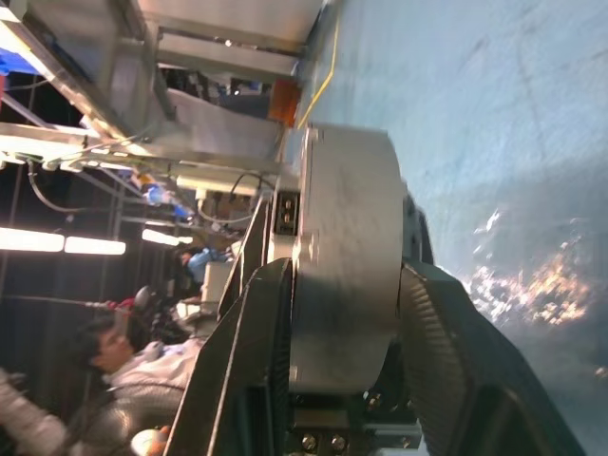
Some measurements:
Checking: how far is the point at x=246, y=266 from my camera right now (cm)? I'd estimate 12.2 centimetres.
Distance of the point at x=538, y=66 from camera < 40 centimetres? yes
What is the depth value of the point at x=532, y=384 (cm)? I'd estimate 6.1 centimetres.
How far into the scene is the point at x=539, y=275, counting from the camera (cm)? The camera is 17.1 centimetres from the point at x=539, y=275.
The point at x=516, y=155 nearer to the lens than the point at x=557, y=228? no
